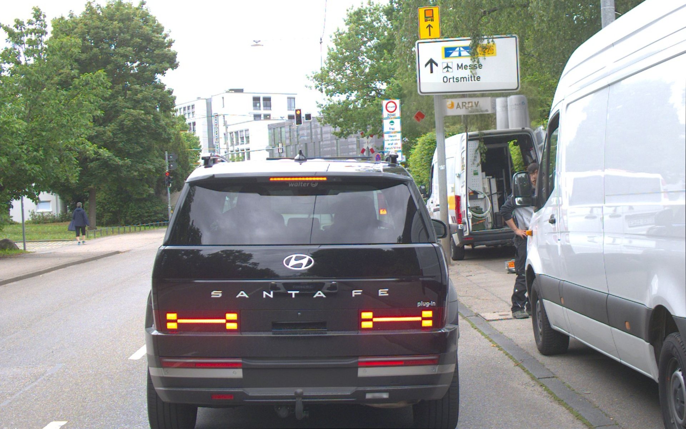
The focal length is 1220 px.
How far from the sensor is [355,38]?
205ft

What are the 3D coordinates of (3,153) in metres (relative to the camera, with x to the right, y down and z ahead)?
(-9.26, -1.55, 33.65)

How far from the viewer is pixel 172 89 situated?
60.5 m

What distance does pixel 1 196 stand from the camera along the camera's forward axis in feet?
115

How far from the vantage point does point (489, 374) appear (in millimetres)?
10256

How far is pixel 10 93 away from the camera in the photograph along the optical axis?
33.6 m

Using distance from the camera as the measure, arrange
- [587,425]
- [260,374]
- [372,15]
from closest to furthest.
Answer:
[260,374] → [587,425] → [372,15]

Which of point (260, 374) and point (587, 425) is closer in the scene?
point (260, 374)

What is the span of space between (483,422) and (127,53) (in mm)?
53486

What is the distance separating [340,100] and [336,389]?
59.8 meters

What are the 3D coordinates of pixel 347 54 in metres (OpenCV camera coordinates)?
(0.37, -8.04, 63.66)

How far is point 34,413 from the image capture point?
8585 mm

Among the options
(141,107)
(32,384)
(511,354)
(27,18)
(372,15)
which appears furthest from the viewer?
(372,15)

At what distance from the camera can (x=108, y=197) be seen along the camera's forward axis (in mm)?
73414

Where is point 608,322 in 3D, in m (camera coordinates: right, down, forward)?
(1.81, 0.75, 8.27)

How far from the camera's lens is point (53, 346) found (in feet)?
41.3

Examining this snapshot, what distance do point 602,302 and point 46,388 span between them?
435cm

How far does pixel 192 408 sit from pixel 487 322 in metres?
7.84

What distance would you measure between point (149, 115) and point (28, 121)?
2528cm

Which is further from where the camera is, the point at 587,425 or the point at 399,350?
the point at 587,425

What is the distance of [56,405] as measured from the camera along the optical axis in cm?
891

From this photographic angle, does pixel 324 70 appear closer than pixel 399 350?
No

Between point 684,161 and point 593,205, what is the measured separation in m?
2.20
